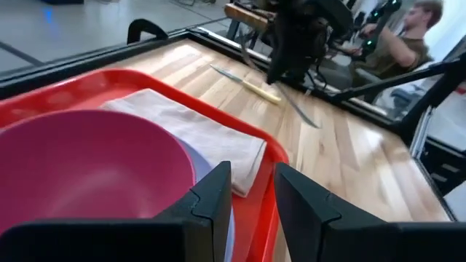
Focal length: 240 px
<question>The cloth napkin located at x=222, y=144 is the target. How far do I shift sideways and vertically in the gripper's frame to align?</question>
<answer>0.030 m to the left, 0.088 m down</answer>
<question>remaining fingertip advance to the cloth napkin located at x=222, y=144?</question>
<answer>0.246 m</answer>
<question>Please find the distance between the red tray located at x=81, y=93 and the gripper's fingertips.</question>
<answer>0.362 m</answer>
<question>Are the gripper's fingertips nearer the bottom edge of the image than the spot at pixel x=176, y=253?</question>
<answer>no</answer>
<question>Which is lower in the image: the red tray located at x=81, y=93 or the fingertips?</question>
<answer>the fingertips</answer>
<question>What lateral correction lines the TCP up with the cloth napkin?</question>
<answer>0.030 m to the left</answer>
